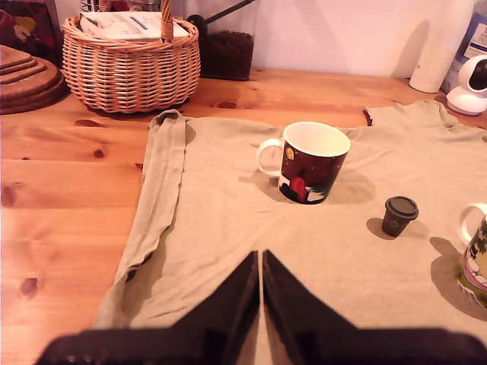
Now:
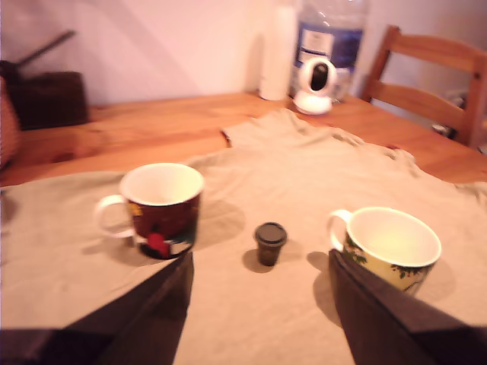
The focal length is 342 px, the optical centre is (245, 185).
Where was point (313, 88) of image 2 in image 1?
[472, 86]
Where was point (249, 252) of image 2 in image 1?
[374, 219]
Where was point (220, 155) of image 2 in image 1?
[360, 131]
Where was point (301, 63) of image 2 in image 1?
[466, 59]
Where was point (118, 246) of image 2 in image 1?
[265, 182]
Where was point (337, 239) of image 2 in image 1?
[467, 230]
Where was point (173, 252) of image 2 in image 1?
[309, 198]
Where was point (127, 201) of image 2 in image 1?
[285, 144]
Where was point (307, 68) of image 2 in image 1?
[471, 65]
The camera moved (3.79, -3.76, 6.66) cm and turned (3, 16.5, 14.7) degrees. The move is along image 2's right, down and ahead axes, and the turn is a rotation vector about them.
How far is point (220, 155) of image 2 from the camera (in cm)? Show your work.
In image 1: (360, 131)
Lens distortion: small
Corrected for the turn = (360, 131) rotated by (-3, -16.5, -14.7) degrees = (244, 138)
Parallax in x = 244 - 220 = 24 px
Pixels from centre = 244 - 245 = -1 px
Depth = (focal length * move right - pixels from centre * move ahead) / parallax = (342 * 3.79 - (-1) * 6.66) / 24 = (1296.18 - (-6.66)) / 24 = 1302.84 / 24 = 54.3 cm
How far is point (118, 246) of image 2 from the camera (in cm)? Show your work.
In image 1: (265, 182)
Lens distortion: small
Corrected for the turn = (265, 182) rotated by (-3, -16.5, -14.7) degrees = (167, 208)
Parallax in x = 167 - 118 = 49 px
Pixels from centre = 167 - 245 = -78 px
Depth = (focal length * move right - pixels from centre * move ahead) / parallax = (342 * 3.79 - (-78) * 6.66) / 49 = (1296.18 - (-519.48)) / 49 = 1815.66 / 49 = 37.1 cm
